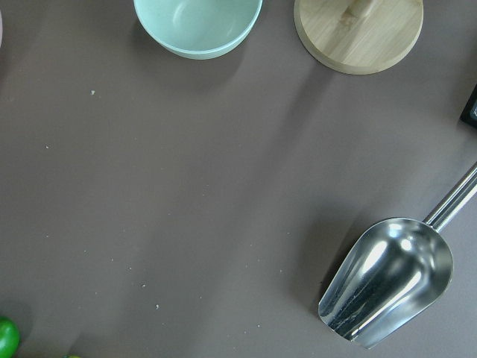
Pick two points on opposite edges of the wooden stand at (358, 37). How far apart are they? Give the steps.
True span ~ 13.6 cm
Opposite edges: (299, 37), (417, 37)
Span in pixels = 417 - 299 = 118 px
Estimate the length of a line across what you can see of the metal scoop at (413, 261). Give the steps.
True span ~ 9.3 cm
Opposite edges: (383, 220), (438, 295)
Span in pixels = sqrt((438 - 383)**2 + (295 - 220)**2) = 93 px
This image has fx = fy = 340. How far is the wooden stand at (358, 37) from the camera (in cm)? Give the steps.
Distance = focal length * true span / span in pixels = 340 * 13.6 / 118 = 39.2 cm
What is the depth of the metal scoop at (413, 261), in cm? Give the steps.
Distance = focal length * true span / span in pixels = 340 * 9.3 / 93 = 34.0 cm
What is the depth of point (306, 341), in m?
0.377
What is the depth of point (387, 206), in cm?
39.0
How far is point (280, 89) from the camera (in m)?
0.404
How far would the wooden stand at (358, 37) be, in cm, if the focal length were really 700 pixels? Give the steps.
Distance = focal length * true span / span in pixels = 700 * 13.6 / 118 = 80.7 cm
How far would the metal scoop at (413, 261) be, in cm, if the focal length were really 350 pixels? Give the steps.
Distance = focal length * true span / span in pixels = 350 * 9.3 / 93 = 35.0 cm
